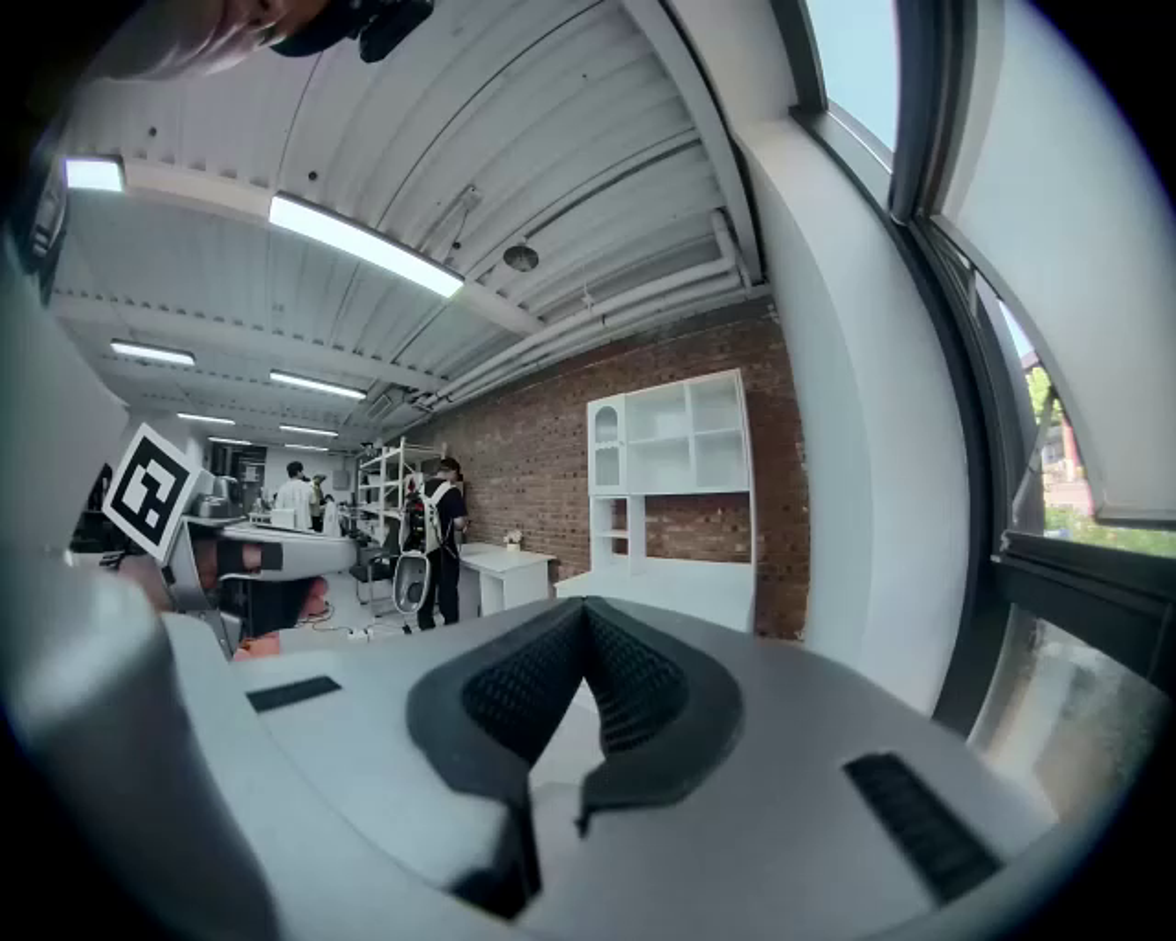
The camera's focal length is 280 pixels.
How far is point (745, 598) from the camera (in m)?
1.110
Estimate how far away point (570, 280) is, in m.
1.900
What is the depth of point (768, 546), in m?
1.426
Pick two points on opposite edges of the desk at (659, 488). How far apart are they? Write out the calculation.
Actual span ~ 104.9 cm
Endpoints: (588, 477), (755, 503)
Span in the image = sqrt((755 - 588)**2 + (503 - 477)**2) = 169 px
